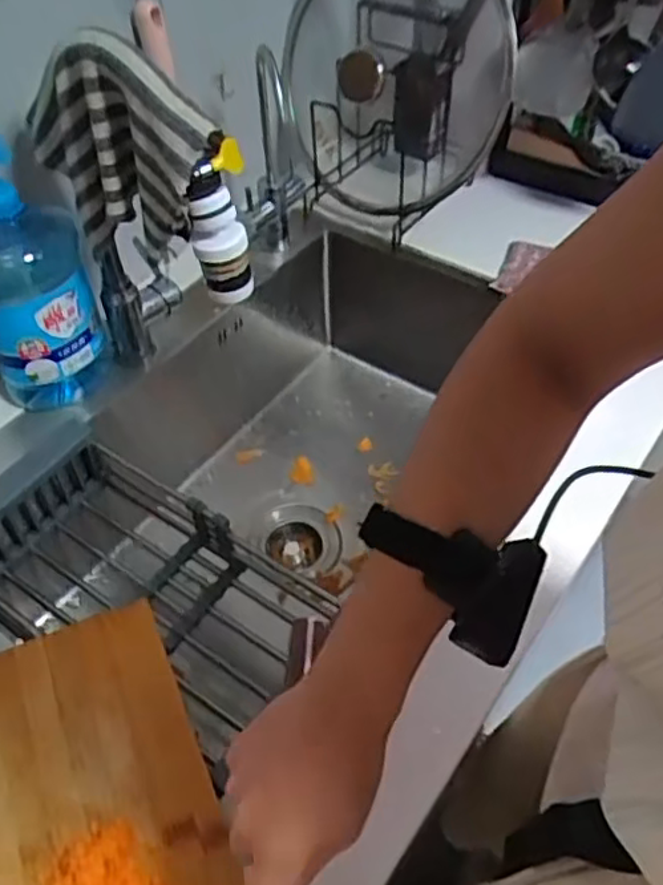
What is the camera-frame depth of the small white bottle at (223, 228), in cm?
60.1
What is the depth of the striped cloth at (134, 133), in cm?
61.2
